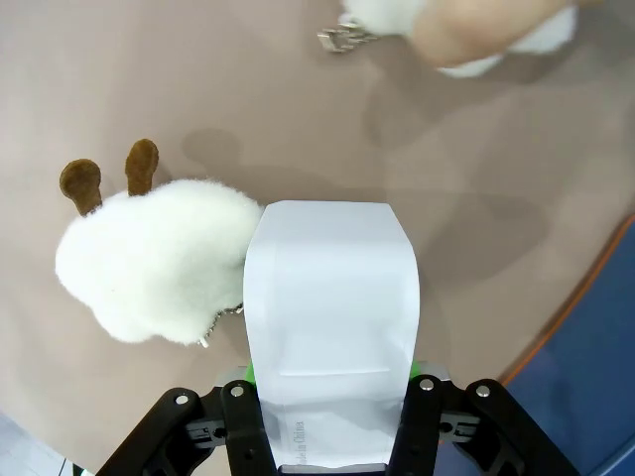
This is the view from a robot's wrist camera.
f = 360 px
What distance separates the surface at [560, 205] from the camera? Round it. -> 14 cm
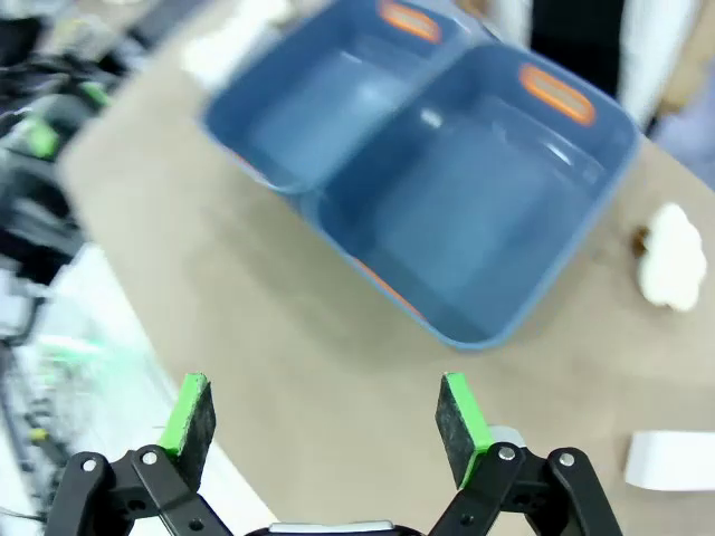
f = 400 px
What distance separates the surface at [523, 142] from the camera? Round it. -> 41 cm
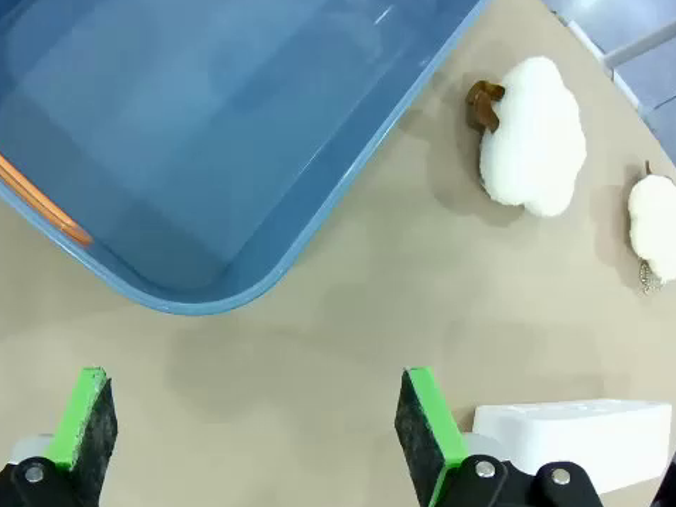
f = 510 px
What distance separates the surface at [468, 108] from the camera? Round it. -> 31 cm
